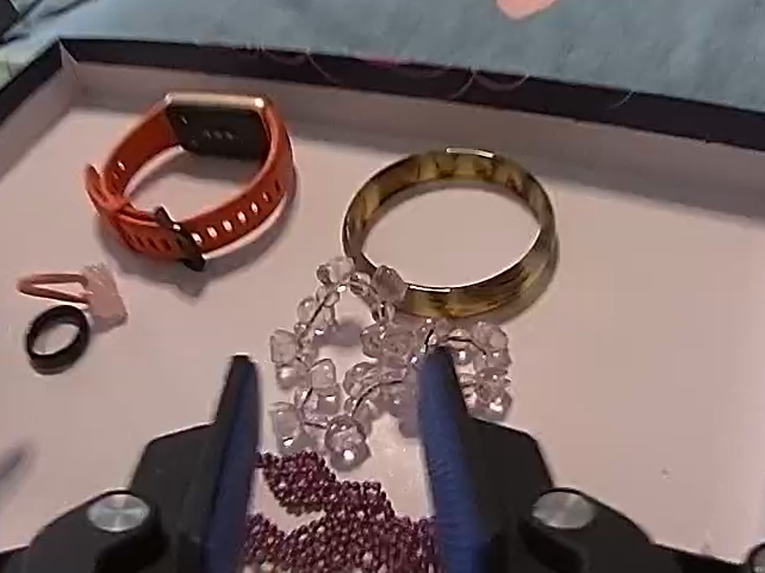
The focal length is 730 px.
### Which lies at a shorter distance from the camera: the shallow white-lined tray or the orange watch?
The shallow white-lined tray

